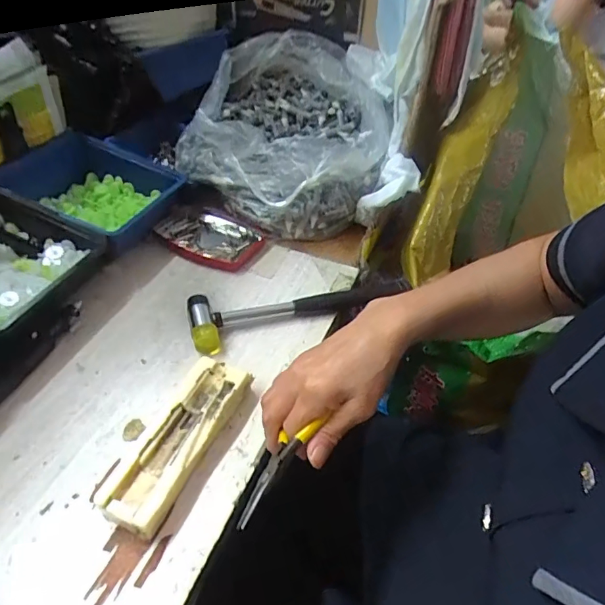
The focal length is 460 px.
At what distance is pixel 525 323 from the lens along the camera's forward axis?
1.358ft

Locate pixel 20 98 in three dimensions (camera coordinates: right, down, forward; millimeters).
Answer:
(-301, -217, 494)

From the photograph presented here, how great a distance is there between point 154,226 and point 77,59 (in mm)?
241

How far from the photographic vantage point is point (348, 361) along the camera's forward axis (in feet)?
1.056

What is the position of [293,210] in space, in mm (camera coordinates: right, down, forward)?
(-10, -104, 523)

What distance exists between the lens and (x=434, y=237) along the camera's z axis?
1.772 ft

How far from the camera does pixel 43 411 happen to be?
0.372 m

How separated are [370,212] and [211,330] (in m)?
0.237

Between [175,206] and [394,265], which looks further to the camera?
[394,265]

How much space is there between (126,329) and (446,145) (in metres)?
0.419

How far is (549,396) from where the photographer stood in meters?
0.254

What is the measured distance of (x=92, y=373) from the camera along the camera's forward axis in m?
0.403

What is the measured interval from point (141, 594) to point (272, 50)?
627mm

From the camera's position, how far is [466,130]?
55.9cm

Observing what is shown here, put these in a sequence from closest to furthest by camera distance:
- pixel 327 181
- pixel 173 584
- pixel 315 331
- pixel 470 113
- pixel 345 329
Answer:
pixel 173 584, pixel 345 329, pixel 315 331, pixel 327 181, pixel 470 113

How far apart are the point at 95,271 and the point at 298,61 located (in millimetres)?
384

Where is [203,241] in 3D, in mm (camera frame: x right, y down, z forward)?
(-117, -72, 549)

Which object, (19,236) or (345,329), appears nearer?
(345,329)

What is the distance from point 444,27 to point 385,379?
1.384 ft

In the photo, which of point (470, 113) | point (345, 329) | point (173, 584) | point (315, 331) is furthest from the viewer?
point (470, 113)

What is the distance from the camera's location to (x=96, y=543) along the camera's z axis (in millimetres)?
305

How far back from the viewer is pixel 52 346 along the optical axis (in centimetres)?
41.9
